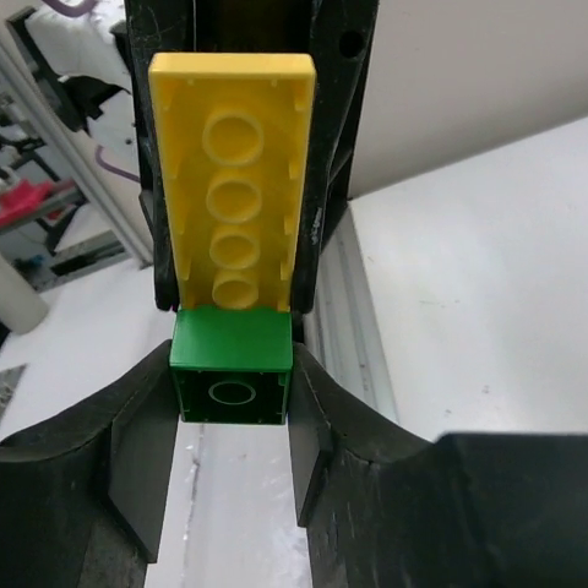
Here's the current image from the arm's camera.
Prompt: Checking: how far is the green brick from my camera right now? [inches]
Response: approx. 4.9 inches

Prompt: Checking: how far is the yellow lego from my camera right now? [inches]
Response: approx. 3.7 inches

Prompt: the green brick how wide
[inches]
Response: approx. 1.2 inches

